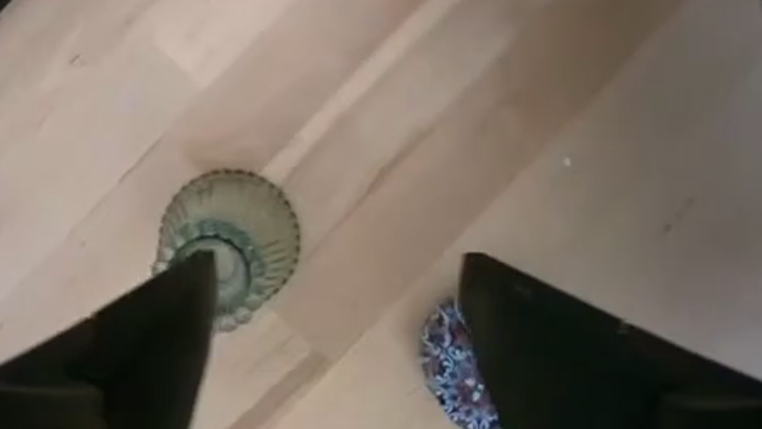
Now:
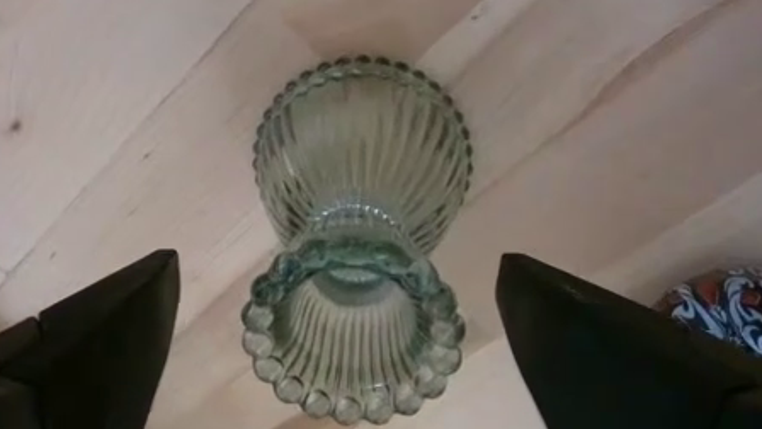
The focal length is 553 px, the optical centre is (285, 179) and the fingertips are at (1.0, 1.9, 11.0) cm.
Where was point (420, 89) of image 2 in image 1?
[262, 186]
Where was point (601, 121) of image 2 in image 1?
[370, 205]
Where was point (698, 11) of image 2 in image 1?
[411, 139]
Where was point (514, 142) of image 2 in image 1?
[322, 221]
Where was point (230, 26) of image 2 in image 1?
[146, 153]
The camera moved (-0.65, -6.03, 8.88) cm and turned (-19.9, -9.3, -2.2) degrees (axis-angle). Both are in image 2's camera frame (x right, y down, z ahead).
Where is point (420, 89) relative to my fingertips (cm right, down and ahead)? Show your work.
Same point in image 1: (262, 186)
Lens distortion: small
Without the rotation = (262, 186) rotated by (19.9, 9.3, 2.2) degrees = (358, -13)
Disparity in y = -13 - 89 = -102 px
Pixels from centre = -13 - 179 = -192 px
Depth = (focal length * move down - pixels from centre * move ahead) / disparity = (553 * (-6.03) - (-192) * 8.88) / (-102) = (-3334.59 - (-1704.96)) / (-102) = -1629.63 / (-102) = 16.0 cm
Right of the camera = (x - centre x) * depth / focal length = (420 - 285) * 16.0 / 553 = 3.9 cm
Down from the camera = (y - centre y) * depth / focal length = (89 - 179) * 16.0 / 553 = -2.6 cm
Offset = (right, down, depth) - fingertips = (3.9, -2.6, 16.0) - (1.0, 1.9, 11.0) = (2.9, -4.5, 5.0) cm
Would closing now pinch that exact spot? no
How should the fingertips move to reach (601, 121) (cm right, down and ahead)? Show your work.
Same point in image 1: (370, 205)
Lens distortion: small
Without the rotation = (370, 205) rotated by (19.9, 9.3, 2.2) degrees = (475, 10)
Disparity in x = 475 - 601 = -126 px
Pixels from centre = 475 - 285 = 190 px
Depth = (focal length * move right - pixels from centre * move ahead) / disparity = (553 * (-0.65) - 190 * 8.88) / (-126) = (-359.45 - 1687.2) / (-126) = -2046.65 / (-126) = 16.2 cm
Right of the camera = (x - centre x) * depth / focal length = (601 - 285) * 16.2 / 553 = 9.3 cm
Down from the camera = (y - centre y) * depth / focal length = (121 - 179) * 16.2 / 553 = -1.7 cm
Offset = (right, down, depth) - fingertips = (9.3, -1.7, 16.2) - (1.0, 1.9, 11.0) = (8.3, -3.6, 5.2) cm
Would closing now pinch that exact spot? no
